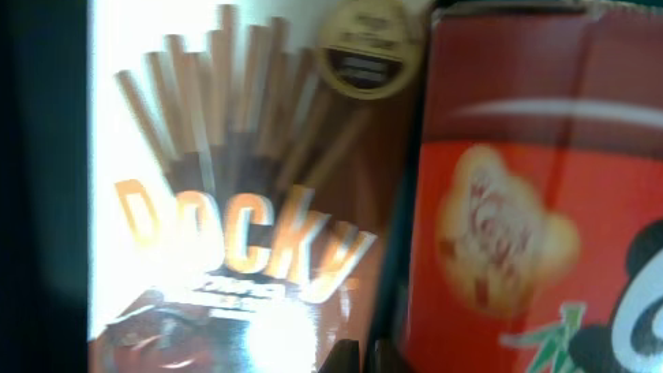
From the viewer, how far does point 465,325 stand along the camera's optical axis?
2.80 inches

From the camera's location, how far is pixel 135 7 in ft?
0.33

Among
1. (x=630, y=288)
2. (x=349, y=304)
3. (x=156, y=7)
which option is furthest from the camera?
(x=349, y=304)

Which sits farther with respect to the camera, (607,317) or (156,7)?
(156,7)

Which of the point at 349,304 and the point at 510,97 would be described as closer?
the point at 510,97

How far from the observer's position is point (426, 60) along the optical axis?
0.347 feet

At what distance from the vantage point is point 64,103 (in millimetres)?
124

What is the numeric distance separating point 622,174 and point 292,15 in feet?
0.25

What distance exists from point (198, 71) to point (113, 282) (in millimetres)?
58

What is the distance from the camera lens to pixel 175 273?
116 millimetres

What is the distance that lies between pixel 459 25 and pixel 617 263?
0.05 metres

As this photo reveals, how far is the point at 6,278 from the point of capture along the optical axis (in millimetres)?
122

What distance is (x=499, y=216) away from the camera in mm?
68

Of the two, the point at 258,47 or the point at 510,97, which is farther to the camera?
the point at 258,47

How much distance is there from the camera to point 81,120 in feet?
0.41

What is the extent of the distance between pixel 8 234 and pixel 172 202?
0.157 ft

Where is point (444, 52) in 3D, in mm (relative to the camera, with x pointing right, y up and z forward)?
(20, 23, 78)

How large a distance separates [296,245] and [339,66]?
4.6cm

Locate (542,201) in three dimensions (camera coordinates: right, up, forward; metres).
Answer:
(0.032, -0.002, 0.064)

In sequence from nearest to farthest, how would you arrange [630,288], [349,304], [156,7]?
[630,288], [156,7], [349,304]

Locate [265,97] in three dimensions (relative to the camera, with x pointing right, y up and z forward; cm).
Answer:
(-1.5, 2.1, 10.6)

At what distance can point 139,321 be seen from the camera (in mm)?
119
